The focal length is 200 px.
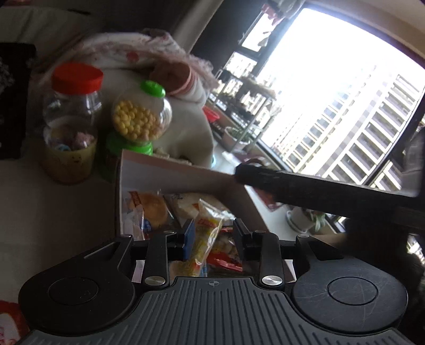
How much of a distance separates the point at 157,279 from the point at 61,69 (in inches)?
9.19

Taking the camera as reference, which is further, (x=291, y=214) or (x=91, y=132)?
(x=291, y=214)

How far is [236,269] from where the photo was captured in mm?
221

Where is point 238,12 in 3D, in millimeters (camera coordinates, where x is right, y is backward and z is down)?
(128, -739, -812)

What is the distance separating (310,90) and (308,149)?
760 mm

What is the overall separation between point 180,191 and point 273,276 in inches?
9.74

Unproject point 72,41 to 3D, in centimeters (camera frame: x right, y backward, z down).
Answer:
(-54.4, -49.4, -52.0)

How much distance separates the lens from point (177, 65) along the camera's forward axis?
30.0 cm

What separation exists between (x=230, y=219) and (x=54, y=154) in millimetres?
246

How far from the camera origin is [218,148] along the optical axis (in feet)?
7.20

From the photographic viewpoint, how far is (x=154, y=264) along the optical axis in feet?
0.23

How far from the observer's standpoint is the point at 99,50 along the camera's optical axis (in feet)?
0.86

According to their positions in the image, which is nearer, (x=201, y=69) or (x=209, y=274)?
(x=209, y=274)

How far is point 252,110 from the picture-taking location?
2.22 meters

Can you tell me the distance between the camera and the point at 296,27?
2.00m

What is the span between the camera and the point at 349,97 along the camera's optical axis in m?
1.84

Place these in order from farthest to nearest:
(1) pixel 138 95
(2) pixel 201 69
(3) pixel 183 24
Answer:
(3) pixel 183 24 → (2) pixel 201 69 → (1) pixel 138 95
